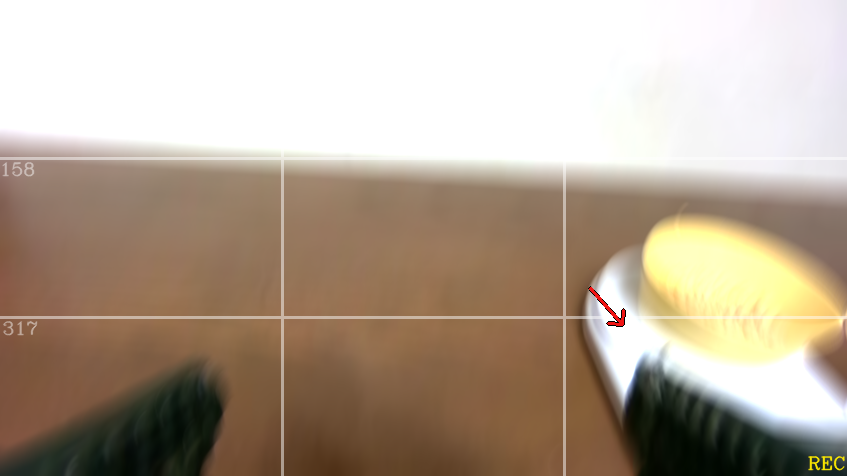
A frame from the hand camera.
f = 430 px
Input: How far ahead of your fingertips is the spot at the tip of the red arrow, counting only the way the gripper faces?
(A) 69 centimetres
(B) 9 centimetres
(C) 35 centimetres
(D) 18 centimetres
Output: D
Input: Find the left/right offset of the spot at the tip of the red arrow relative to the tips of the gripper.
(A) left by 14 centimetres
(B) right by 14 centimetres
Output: B
